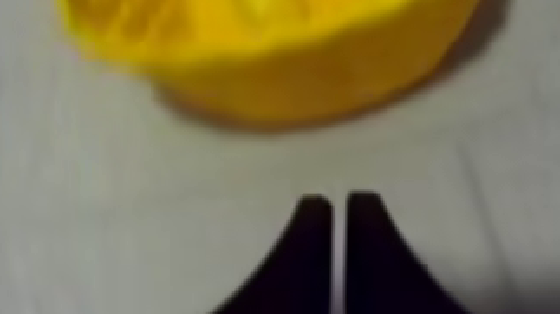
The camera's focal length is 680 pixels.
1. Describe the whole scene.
A bright yellow object with a rounded, orange-toned side is partly visible at the top of a blurry view. It rests on a pale, greyish surface with a few faint lines. Two dark, tapered gripper fingers come in from the bottom, with a narrow gap between them.
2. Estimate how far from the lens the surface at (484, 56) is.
31.2 centimetres
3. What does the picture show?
A dark two-fingered gripper points toward a bright yellow object on a pale surface.
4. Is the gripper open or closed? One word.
Closed
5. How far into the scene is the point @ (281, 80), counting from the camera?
24.2 centimetres
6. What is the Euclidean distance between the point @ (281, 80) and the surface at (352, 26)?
4.0 centimetres
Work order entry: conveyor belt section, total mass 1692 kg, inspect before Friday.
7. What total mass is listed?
1692 kg
